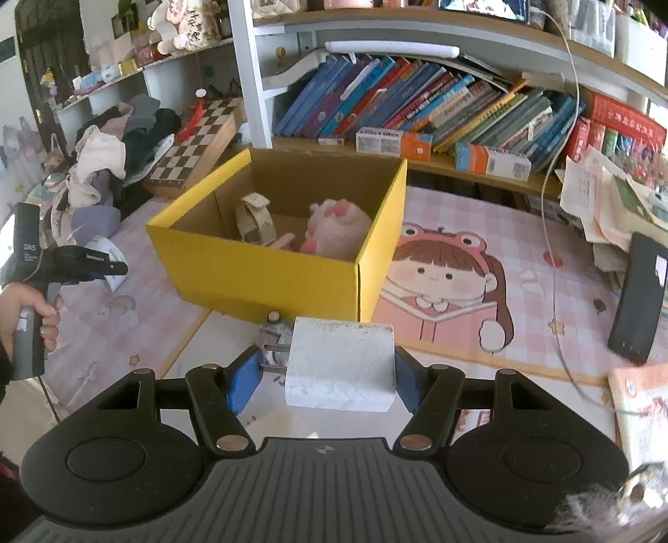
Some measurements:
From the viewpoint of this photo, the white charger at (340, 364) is 13.1 centimetres away.
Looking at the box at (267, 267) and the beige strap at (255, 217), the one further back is the beige strap.
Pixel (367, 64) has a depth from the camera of 49.9 centimetres.
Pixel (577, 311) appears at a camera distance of 30.5 centimetres.
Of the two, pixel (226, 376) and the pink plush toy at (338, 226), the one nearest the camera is pixel (226, 376).
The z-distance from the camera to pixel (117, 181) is 54.8 centimetres.
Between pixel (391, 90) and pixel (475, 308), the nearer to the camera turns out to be pixel (475, 308).
